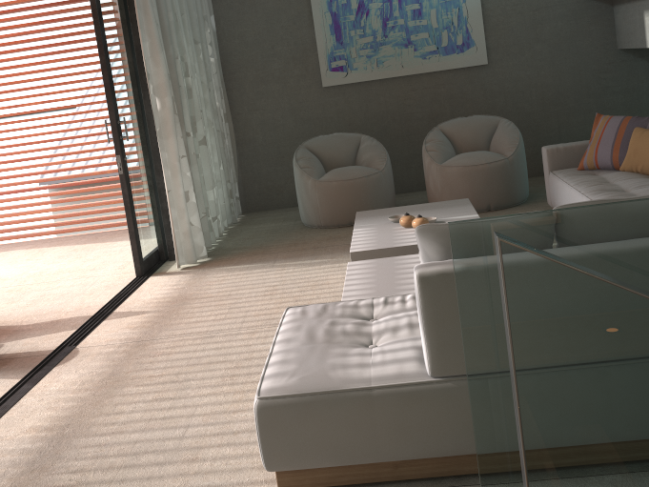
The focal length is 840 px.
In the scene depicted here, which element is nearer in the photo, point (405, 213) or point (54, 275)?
point (405, 213)

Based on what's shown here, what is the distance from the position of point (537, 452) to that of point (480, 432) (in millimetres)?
168

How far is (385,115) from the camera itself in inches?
346

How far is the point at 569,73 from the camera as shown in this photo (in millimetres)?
8574

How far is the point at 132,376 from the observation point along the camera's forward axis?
14.6 ft

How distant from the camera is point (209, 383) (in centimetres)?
419

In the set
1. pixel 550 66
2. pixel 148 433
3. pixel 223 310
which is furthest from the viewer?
pixel 550 66

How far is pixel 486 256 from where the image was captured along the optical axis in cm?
234

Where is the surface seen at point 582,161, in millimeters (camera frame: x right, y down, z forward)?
(1929, -615, 6312)

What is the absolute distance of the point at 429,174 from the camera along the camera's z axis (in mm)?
7588

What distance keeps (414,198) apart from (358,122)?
102 centimetres

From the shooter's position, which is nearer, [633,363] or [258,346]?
[633,363]

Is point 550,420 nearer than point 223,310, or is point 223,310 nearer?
point 550,420

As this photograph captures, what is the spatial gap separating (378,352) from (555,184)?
364 centimetres

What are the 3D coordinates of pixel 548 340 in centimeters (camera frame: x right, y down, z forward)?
(62, 27, 238)

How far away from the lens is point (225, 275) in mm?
6370

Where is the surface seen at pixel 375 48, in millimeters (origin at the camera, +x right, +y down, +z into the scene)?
(535, -2026, 8616)

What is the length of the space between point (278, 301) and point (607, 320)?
3295mm

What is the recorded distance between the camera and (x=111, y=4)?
6684mm

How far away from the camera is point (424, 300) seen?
2801 mm

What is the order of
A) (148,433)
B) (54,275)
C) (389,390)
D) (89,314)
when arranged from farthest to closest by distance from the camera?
(54,275)
(89,314)
(148,433)
(389,390)

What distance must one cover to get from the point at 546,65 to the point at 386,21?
1700 millimetres

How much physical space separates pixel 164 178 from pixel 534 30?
4226mm
